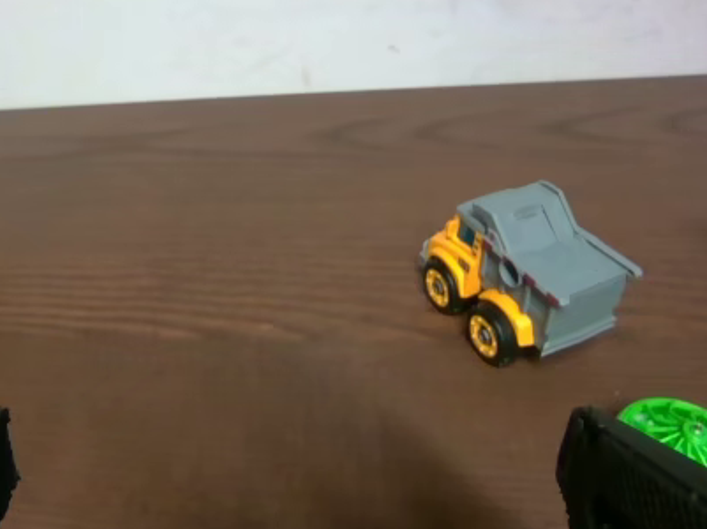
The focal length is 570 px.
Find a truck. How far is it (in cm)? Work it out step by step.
Position in the image: (524, 270)
Opposite edges: (457, 212), (587, 339)
Size in pixels = √((587 − 457)² + (339 − 212)²) = 182 px
Real size ≈ 8.8 cm
Distance = focal length × real size ÷ size in pixels = 570 × 8.8 ÷ 182 = 27.6 cm
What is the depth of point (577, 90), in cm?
55.2
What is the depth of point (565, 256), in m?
0.270
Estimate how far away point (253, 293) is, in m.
0.363
